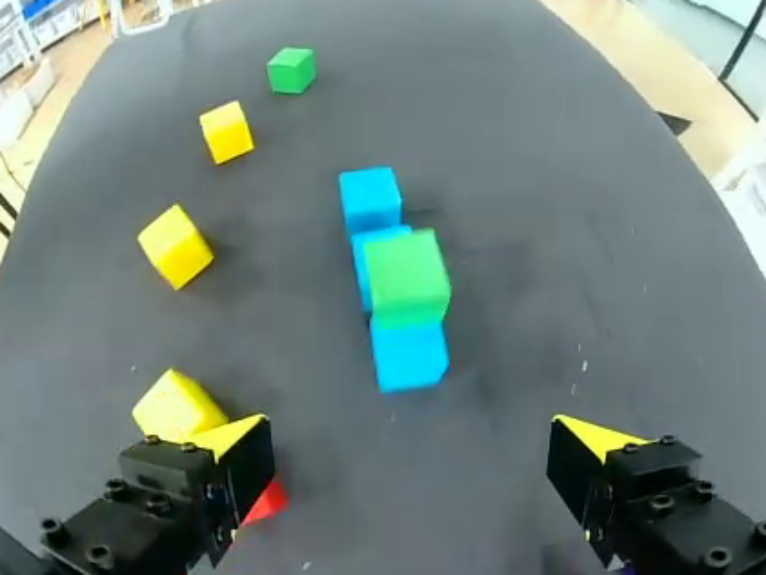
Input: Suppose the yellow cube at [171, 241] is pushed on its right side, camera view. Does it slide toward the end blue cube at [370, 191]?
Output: no
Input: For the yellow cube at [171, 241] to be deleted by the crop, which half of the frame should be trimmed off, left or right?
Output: left
